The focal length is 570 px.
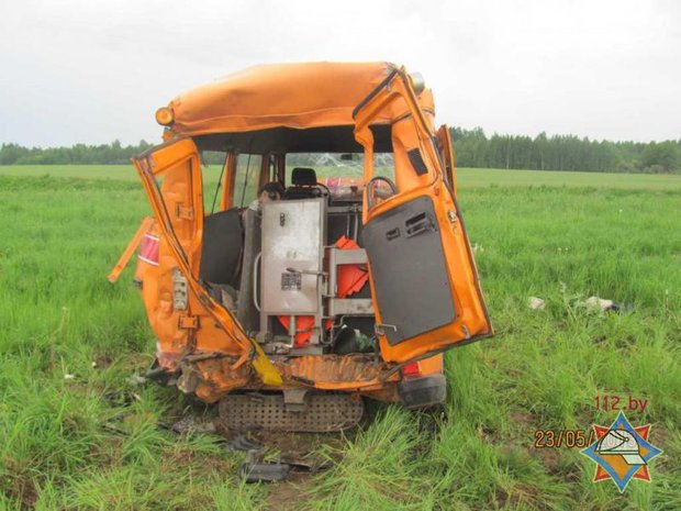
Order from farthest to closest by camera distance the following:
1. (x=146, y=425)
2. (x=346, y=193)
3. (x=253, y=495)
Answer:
(x=346, y=193) → (x=146, y=425) → (x=253, y=495)

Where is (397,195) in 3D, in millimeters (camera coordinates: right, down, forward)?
(287, -307, 2906)

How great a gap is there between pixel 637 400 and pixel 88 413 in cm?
342

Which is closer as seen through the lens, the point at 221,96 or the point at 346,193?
the point at 221,96

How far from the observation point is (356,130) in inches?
123

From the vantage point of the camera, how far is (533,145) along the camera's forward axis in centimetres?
6019

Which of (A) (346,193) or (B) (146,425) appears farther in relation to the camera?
(A) (346,193)

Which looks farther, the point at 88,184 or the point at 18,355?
the point at 88,184

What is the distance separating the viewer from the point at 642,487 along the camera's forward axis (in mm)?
2705

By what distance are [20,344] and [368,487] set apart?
124 inches

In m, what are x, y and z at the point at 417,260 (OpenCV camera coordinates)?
(0.38, 0.03, 2.79)

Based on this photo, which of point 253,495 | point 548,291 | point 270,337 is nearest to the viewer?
point 253,495

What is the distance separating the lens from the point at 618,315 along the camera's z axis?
5.17m

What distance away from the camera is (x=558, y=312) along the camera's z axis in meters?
5.54

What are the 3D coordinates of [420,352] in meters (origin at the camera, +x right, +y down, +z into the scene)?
(0.40, 0.49, 2.89)

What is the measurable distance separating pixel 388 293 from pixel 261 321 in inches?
50.6

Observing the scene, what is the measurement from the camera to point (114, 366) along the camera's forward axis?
170 inches

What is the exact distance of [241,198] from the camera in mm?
4488

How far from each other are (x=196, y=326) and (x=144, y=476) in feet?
3.11

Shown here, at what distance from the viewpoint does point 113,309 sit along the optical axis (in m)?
5.25

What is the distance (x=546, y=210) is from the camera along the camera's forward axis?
44.6 ft

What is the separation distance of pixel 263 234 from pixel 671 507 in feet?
9.15

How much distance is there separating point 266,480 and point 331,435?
2.15 ft
